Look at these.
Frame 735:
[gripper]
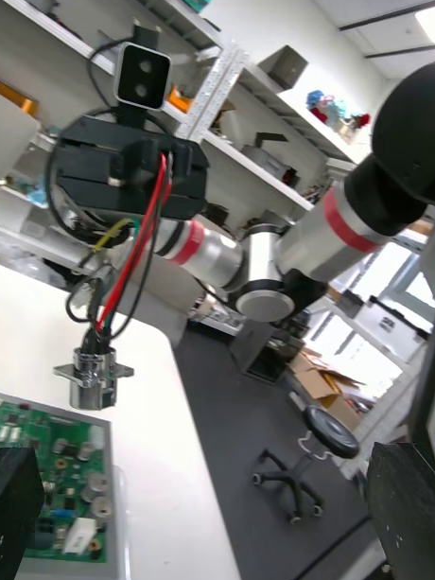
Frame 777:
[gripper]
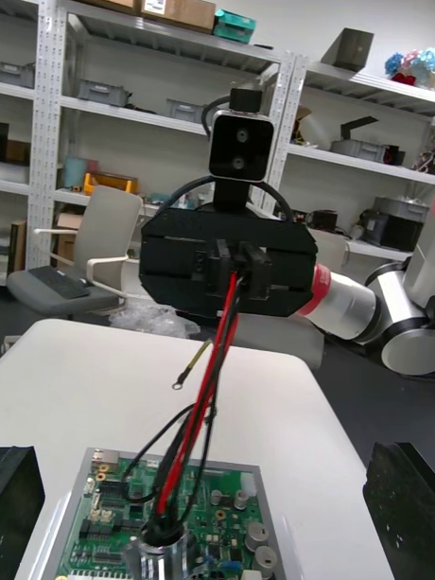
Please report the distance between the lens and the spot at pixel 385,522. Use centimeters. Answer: 9 centimetres.
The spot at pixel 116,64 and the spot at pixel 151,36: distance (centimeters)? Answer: 41 centimetres.
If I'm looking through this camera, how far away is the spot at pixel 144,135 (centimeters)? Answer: 280 centimetres.
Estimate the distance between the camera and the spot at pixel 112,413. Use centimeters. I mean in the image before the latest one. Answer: 65 centimetres.
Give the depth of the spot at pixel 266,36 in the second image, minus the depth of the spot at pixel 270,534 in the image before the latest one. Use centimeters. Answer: 91 centimetres.
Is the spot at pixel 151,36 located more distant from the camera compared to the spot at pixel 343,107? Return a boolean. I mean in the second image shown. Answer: False
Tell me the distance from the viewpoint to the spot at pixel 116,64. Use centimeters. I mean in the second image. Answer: 265 centimetres.
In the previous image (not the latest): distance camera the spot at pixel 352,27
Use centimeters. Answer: 288 centimetres.
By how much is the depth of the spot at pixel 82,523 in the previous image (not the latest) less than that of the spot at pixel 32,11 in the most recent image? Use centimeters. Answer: 199 centimetres.
